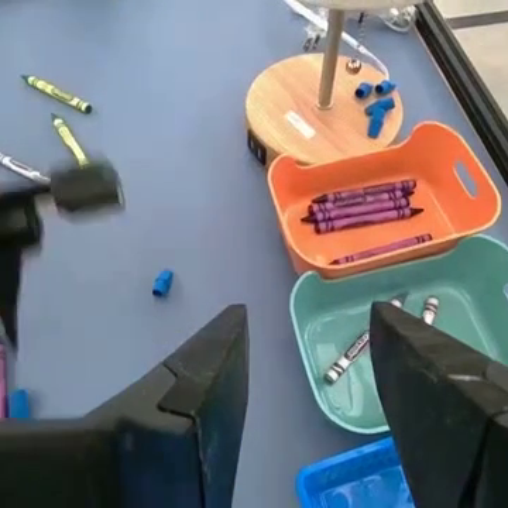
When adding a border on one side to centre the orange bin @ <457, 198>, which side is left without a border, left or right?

left

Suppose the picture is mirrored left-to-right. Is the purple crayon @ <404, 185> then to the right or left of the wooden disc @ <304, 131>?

left

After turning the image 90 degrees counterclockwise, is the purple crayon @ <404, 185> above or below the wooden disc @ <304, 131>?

above

